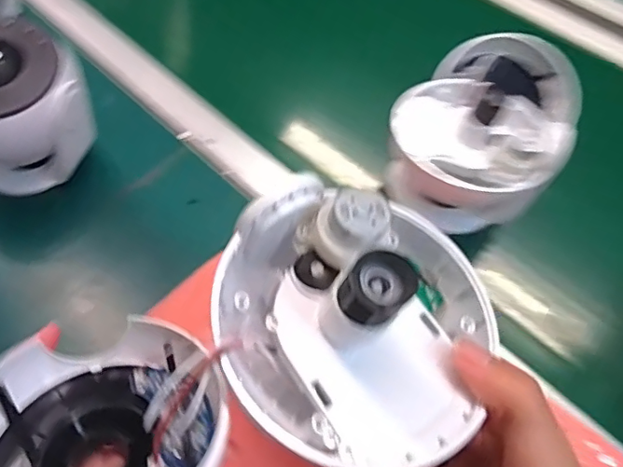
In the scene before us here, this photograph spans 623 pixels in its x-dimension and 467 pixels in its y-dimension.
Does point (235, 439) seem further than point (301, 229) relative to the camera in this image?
Yes

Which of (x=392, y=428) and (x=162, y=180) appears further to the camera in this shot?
(x=162, y=180)

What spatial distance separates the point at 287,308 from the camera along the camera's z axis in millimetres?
235

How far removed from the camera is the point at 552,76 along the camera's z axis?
534mm

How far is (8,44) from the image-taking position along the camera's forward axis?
0.363 m

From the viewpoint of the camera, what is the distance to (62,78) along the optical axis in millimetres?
371

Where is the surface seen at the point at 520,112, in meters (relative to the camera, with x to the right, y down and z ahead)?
(0.166, -0.100, 0.473)

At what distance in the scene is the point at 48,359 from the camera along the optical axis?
249mm

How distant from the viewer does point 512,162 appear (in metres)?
0.435

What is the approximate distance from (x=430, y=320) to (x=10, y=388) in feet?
0.640

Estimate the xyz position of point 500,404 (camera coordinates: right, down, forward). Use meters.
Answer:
(0.069, 0.064, 0.222)

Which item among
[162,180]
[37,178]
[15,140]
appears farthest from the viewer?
[162,180]

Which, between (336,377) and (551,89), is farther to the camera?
(551,89)

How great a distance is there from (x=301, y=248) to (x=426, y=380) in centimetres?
7.5

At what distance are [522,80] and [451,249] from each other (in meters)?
0.357

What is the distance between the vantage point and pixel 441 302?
26.8cm

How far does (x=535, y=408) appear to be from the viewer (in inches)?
8.66

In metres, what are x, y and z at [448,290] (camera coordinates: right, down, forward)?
(0.061, 0.026, 0.266)

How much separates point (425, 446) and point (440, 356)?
0.126 feet

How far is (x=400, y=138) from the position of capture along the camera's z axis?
450mm

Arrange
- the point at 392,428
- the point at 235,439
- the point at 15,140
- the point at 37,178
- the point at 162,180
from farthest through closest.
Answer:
1. the point at 162,180
2. the point at 37,178
3. the point at 15,140
4. the point at 235,439
5. the point at 392,428
